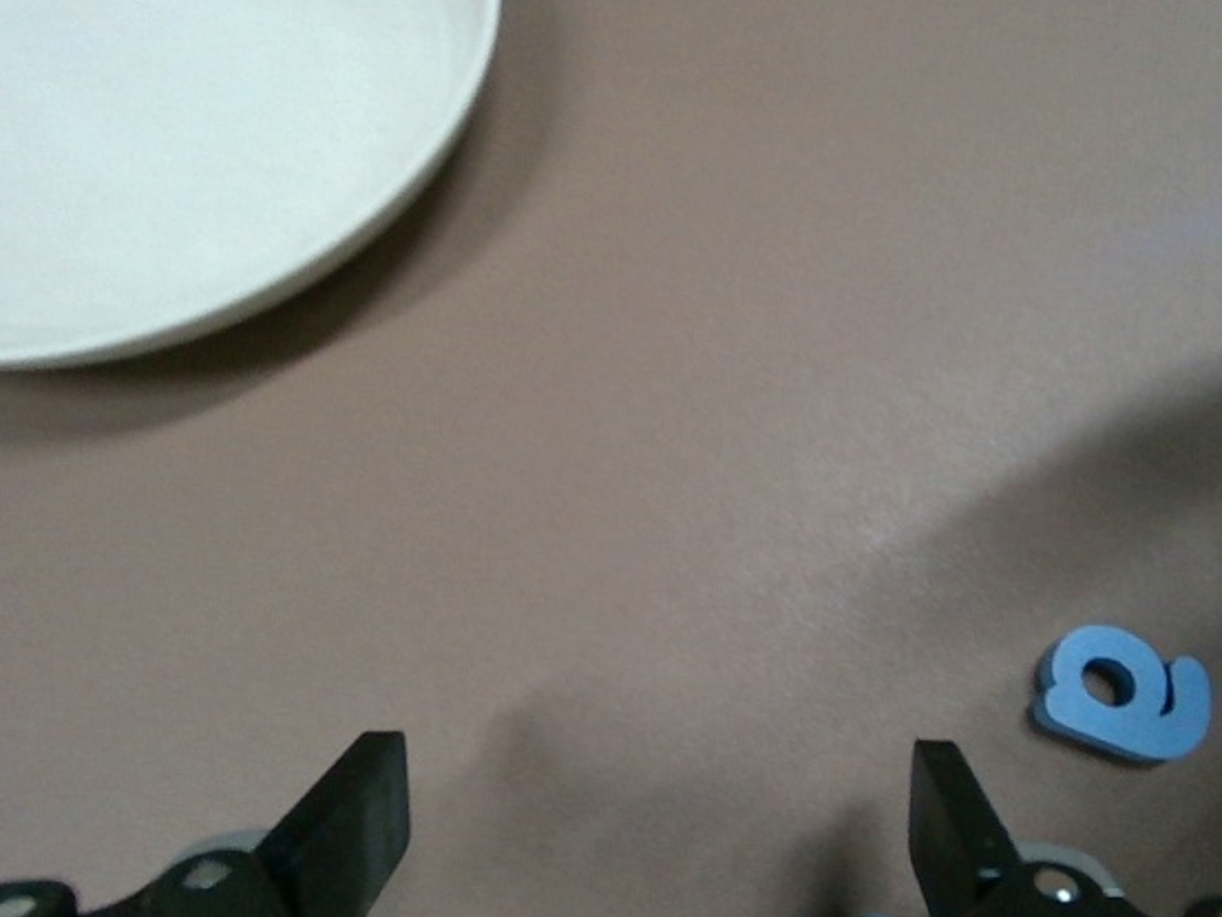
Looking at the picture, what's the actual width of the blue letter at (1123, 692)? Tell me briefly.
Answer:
I'd estimate 2.5 cm.
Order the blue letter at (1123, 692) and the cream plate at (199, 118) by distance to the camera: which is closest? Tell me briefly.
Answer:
It looks like the blue letter is nearer.
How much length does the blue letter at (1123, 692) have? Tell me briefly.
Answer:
Around 3.5 cm long.
